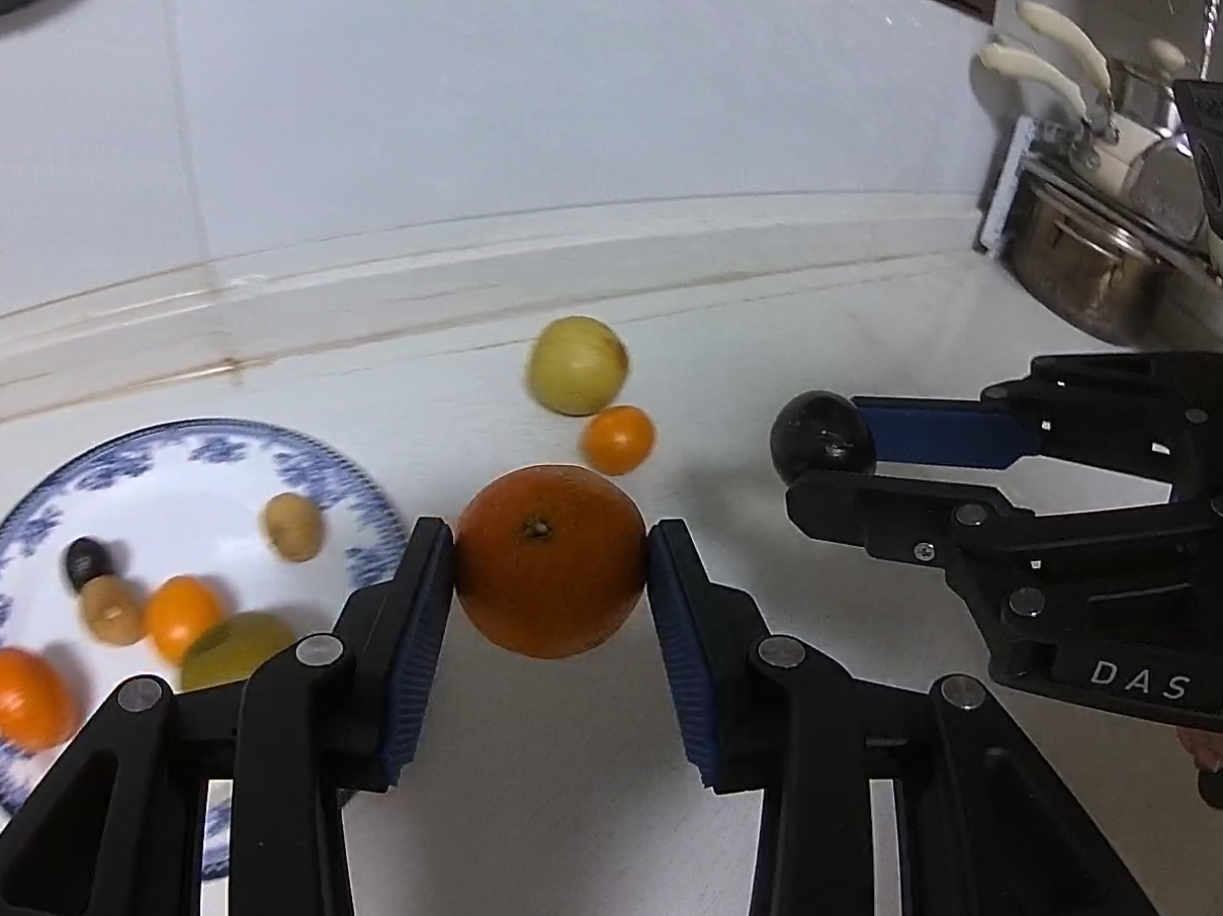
**Please work out how wide the yellow-green fruit seen at <576, 363> is. Tell me briefly.**
My estimate is 4.7 cm.

**Find the depth of the blue-and-white patterned plate. Tell me briefly.**
I'd estimate 24.7 cm.

